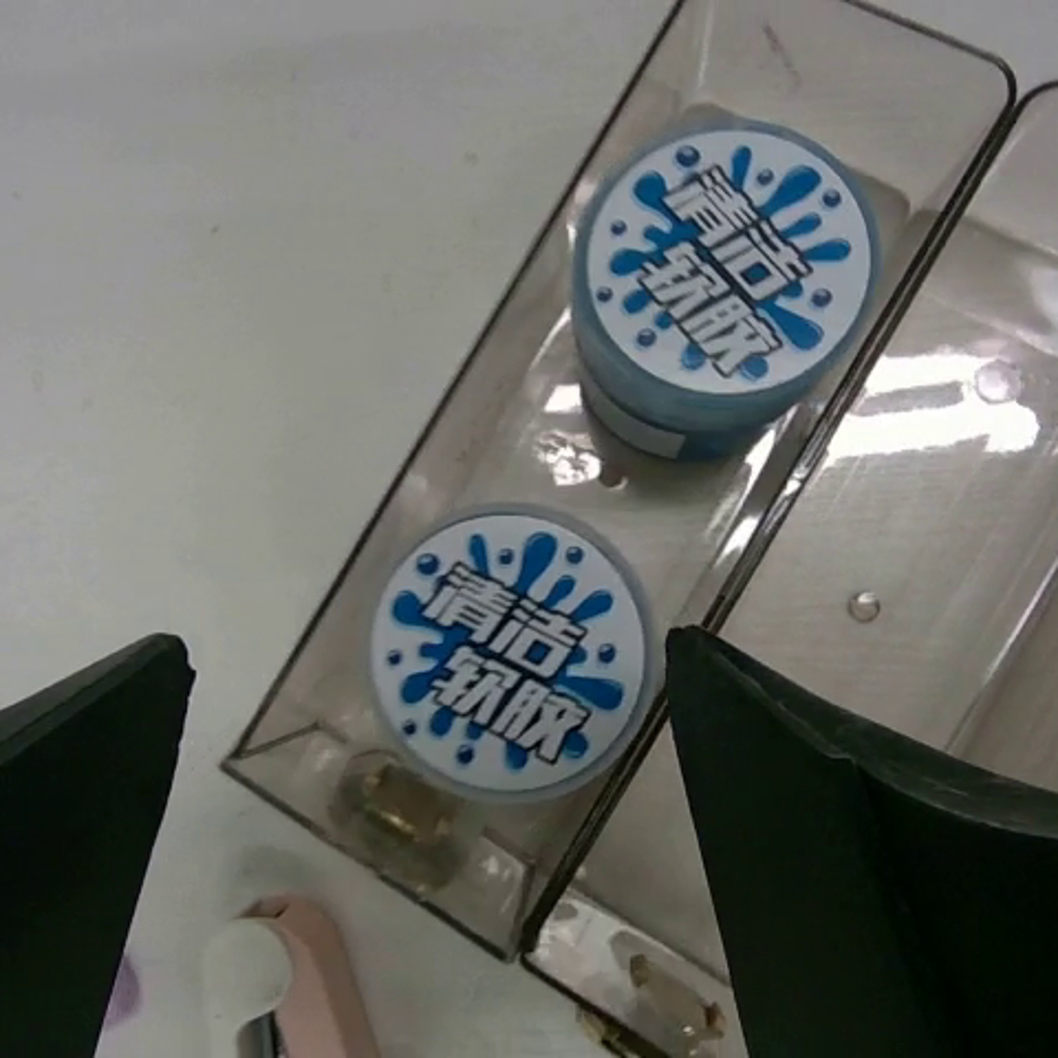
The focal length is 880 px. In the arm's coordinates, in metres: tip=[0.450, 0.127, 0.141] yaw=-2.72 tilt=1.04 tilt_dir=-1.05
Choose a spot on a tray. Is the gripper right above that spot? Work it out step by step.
Tray: at (909, 111)
Spot straight below the gripper: (464, 653)
Gap right in the picture ≈ 0.124 m
Gap up in the picture ≈ 0.157 m
Picture right, in the arm's axes = (cos(yaw), sin(yaw)) = (cos(-2.72), sin(-2.72)) = (-0.912, -0.409)
Picture up, in the arm's axes = (-sin(yaw), cos(yaw)) = (0.409, -0.912)
Move = gap right * picture right + gap up * picture up = 0.124 * (-0.912, -0.409) + 0.157 * (0.409, -0.912) = (-0.049, -0.194) m
Target = tip + move = (0.450, 0.127) + (-0.049, -0.194) = (0.401, -0.067) m
Distance to move = sqrt((-0.049)^2 + (-0.194)^2) = 0.200 m
Lined up (within 0.02 m)? 0.200 >= 0.02, so no
